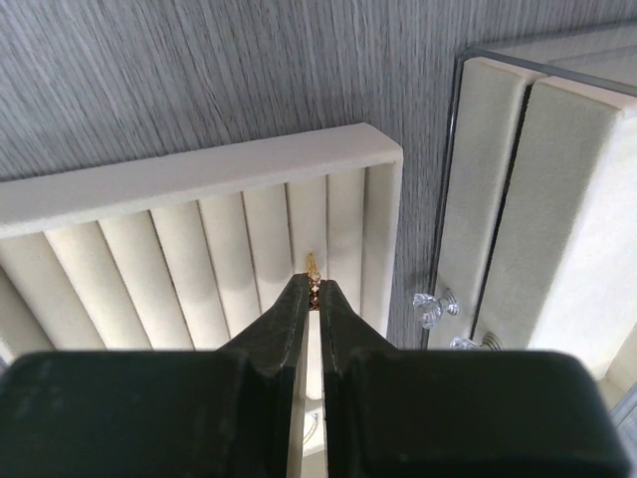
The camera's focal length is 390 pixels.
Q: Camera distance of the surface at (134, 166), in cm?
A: 11.9 centimetres
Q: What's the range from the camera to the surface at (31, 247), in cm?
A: 11.4 centimetres
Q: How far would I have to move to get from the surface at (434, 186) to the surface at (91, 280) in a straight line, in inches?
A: 5.6 inches
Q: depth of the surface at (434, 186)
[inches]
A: 7.0 inches
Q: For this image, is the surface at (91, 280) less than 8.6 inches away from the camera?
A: Yes
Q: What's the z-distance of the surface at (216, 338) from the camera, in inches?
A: 6.4 inches
